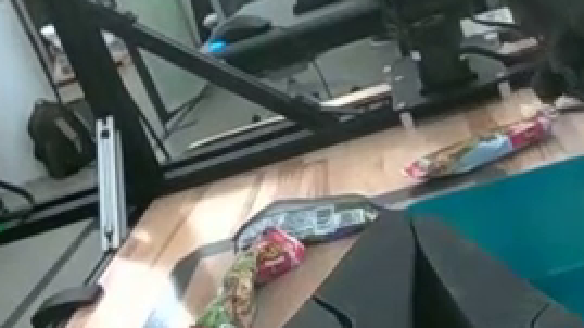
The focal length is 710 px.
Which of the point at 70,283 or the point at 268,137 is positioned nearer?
the point at 70,283

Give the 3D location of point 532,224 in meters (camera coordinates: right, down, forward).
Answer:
(0.142, 0.036, 0.408)

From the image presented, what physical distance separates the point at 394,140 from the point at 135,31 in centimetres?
30.4

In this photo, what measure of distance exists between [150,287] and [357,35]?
714 millimetres

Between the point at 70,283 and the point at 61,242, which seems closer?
the point at 70,283

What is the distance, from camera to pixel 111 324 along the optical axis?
0.58 metres

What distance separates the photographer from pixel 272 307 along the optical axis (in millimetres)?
510

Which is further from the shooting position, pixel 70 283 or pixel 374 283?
pixel 70 283

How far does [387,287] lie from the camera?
7.8 cm

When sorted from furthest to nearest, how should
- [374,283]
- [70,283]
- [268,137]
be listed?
[268,137] > [70,283] > [374,283]

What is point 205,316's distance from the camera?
1.615 ft

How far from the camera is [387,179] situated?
2.115ft

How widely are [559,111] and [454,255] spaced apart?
0.60 metres

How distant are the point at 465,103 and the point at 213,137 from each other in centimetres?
34.3

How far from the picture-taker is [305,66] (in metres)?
1.23

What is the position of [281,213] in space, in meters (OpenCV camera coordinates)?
(-0.008, 0.040, 0.589)

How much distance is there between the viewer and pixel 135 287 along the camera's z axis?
2.052 feet

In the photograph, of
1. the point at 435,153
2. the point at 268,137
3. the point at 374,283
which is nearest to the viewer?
the point at 374,283

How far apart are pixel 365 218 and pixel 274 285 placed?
0.09m

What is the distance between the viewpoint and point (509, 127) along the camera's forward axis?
0.61 m

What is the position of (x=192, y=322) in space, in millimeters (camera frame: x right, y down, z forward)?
(-72, 116, 536)

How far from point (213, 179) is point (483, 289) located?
29.82 inches

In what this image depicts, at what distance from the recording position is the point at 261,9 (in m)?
1.40
